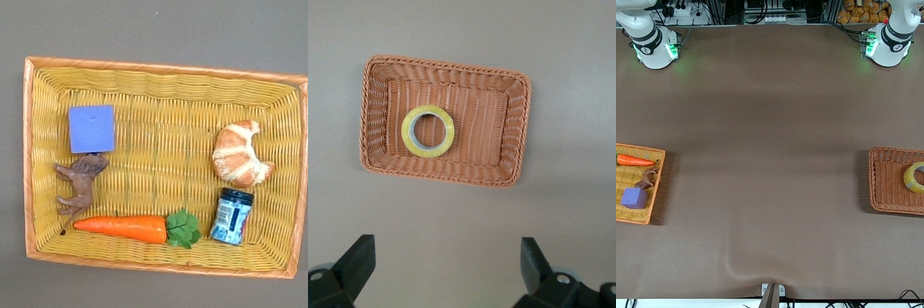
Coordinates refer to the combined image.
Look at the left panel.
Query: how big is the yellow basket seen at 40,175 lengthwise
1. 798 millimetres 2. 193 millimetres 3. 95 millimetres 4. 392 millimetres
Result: 4
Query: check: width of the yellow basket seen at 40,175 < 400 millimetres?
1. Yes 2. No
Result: 1
